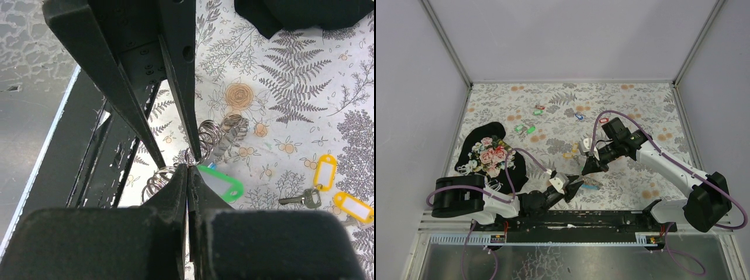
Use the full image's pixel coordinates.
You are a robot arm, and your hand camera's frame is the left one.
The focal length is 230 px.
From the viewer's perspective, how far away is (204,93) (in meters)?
0.326

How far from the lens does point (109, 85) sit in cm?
13.4

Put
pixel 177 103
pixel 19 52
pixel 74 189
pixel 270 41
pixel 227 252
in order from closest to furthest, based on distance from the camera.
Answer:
1. pixel 227 252
2. pixel 177 103
3. pixel 74 189
4. pixel 270 41
5. pixel 19 52

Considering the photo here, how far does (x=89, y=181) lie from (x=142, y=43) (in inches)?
9.01

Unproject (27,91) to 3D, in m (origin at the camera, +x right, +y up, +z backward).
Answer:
(-0.247, 0.079, -0.346)

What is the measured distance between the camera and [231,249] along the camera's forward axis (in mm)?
31

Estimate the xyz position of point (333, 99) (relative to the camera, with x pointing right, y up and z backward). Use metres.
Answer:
(0.198, 0.059, -0.310)

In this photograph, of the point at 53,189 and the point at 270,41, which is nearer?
the point at 53,189

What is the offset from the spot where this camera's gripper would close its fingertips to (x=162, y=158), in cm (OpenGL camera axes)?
(-1.9, 0.7, -1.9)

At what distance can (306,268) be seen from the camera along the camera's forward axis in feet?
0.096

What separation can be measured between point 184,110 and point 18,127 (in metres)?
0.307

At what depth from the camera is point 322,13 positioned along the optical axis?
302 millimetres

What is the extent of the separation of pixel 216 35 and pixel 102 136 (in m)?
0.226

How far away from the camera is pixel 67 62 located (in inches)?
13.79

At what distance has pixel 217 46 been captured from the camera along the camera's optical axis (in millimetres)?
339

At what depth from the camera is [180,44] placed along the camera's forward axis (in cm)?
13.2

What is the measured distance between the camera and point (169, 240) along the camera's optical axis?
0.156ft

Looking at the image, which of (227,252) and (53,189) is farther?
(53,189)

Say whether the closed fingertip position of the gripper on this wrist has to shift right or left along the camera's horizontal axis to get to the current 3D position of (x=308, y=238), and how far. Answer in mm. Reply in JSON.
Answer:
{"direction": "right", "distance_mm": 17}

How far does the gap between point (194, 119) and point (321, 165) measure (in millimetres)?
218

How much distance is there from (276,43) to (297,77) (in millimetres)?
61

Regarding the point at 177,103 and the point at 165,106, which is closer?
the point at 177,103

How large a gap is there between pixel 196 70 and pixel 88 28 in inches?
9.36

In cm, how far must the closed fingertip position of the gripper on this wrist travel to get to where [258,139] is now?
18.6

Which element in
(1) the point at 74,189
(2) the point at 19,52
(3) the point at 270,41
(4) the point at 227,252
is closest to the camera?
(4) the point at 227,252

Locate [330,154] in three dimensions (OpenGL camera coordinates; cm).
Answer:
(18.5, -1.5, -29.6)

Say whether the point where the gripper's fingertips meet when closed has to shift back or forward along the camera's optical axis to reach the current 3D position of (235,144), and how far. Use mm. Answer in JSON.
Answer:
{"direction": "forward", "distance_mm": 160}
